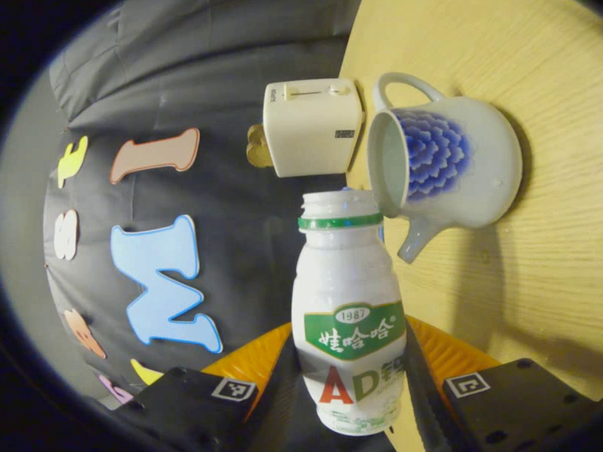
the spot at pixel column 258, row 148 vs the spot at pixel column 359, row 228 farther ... spot at pixel column 258, row 148
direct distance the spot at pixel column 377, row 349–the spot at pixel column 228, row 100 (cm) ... 71
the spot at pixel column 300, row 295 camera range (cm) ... 10
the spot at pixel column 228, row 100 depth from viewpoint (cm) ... 57
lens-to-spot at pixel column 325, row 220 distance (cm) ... 9
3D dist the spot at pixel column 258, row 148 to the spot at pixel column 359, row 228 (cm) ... 41
